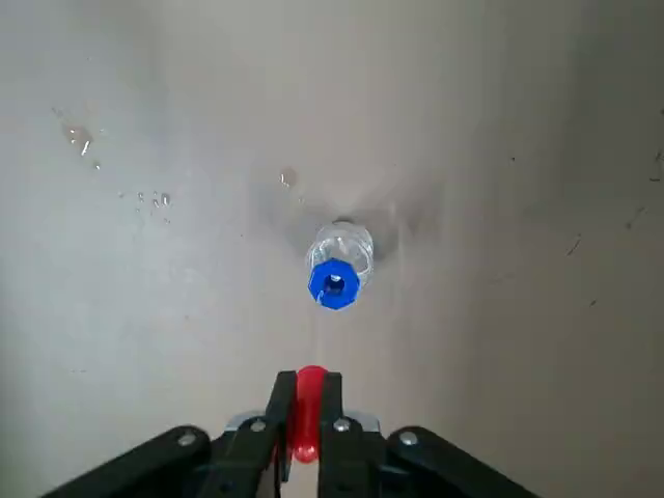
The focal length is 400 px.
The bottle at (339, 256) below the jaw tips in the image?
no
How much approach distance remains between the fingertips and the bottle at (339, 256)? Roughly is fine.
around 6 inches
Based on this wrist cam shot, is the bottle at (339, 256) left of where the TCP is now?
no
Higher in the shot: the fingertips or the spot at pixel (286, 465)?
the fingertips
